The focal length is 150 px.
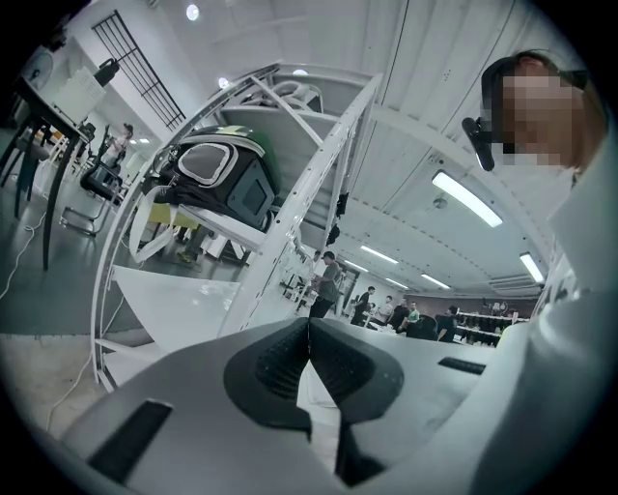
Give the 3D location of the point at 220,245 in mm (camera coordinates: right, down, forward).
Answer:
(-2130, -50, 3325)

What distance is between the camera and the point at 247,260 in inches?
174.43

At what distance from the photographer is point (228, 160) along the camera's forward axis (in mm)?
275

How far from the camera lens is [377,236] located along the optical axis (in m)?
3.68

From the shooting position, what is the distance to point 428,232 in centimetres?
254.0

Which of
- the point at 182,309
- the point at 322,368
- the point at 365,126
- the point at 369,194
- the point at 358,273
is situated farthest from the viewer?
the point at 358,273

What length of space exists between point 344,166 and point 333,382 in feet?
1.92

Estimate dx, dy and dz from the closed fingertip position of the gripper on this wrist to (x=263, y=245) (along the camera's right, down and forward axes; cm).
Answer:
(-7.7, -5.7, 11.6)

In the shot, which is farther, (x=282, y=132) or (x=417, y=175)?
(x=417, y=175)

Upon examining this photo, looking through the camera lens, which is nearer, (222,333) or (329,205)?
(222,333)

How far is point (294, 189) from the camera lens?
9.68 inches

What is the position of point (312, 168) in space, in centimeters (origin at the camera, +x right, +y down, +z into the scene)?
(1.1, -14.8, 25.7)

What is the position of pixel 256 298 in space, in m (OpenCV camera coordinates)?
(-0.079, 0.081, 0.217)

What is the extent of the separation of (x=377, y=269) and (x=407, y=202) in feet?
9.67

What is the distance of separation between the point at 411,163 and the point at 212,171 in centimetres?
224.0

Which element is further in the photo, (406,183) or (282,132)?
(406,183)

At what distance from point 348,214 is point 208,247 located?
3552 millimetres

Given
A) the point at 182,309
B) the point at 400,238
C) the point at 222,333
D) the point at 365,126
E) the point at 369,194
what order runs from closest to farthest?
1. the point at 222,333
2. the point at 182,309
3. the point at 365,126
4. the point at 369,194
5. the point at 400,238

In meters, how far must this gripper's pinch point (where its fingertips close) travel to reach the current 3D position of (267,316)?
0.96

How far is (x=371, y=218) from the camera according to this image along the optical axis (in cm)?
311.9

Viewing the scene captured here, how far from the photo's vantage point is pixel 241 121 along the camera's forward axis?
1.551 feet

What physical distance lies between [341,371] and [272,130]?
2.247ft

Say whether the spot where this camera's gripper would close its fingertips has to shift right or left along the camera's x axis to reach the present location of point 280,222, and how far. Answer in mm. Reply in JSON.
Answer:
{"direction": "left", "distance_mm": 50}

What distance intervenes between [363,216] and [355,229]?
2.576 ft

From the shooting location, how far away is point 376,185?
223.9 centimetres

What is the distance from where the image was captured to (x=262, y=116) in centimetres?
42.2

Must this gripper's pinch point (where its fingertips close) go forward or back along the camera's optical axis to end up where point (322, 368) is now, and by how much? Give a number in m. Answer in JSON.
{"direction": "back", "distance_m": 0.023}
